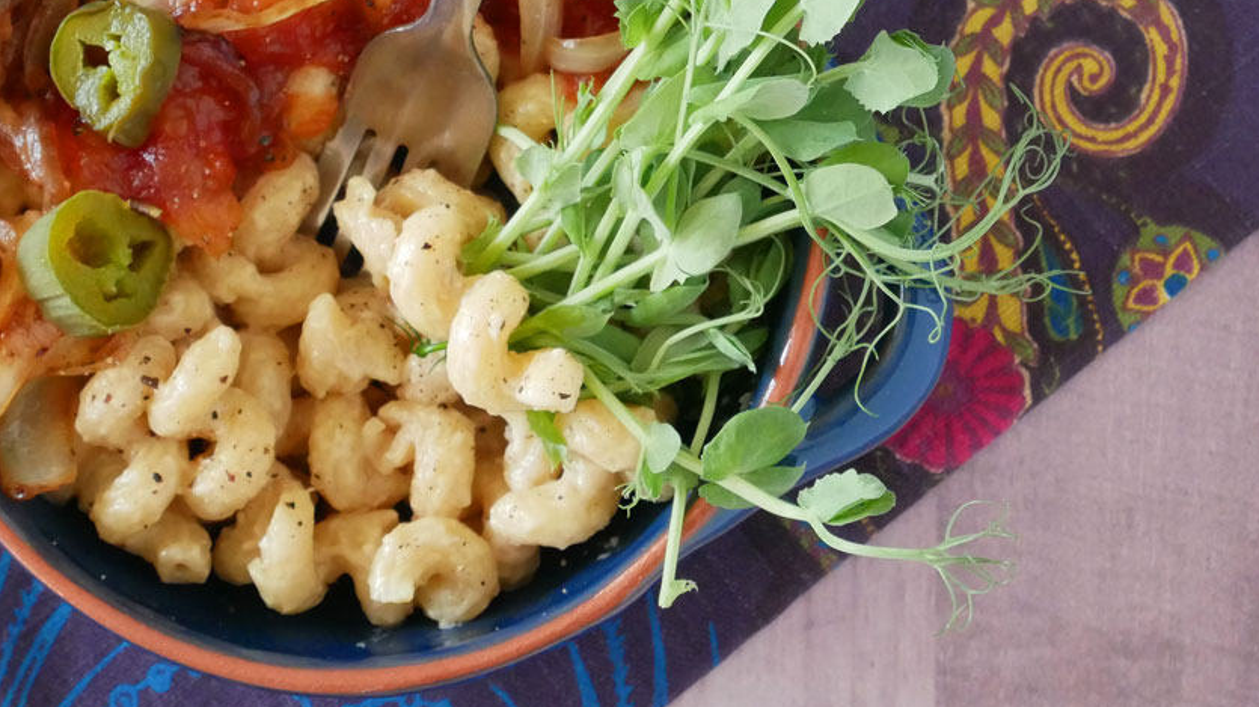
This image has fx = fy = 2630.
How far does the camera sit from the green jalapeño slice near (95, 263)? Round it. 44 cm
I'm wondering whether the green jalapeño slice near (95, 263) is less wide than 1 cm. No
